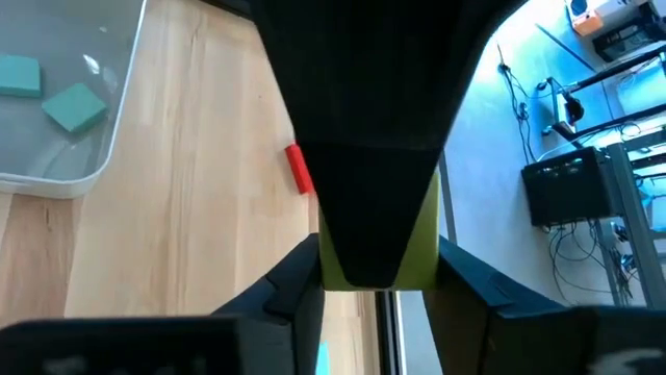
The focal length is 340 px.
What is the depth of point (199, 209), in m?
0.347
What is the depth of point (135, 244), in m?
0.306
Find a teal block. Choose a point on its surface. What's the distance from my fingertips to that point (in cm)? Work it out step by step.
Where the fingertips would meet: at (372, 245), depth ≈ 10.9 cm
Teal block: at (77, 109), depth ≈ 29.6 cm
Forward = object depth - fingertip depth = 29.6 - 10.9 = 18.7 cm
Right of the fingertips ≈ -24.3 cm
Down from the fingertips ≈ -8.7 cm
Distance = sqrt(forward^2 + right^2 + down^2) = sqrt(18.7^2 + (-24.3)^2 + (-8.7)^2) = 31.9 cm
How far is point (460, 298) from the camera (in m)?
0.071
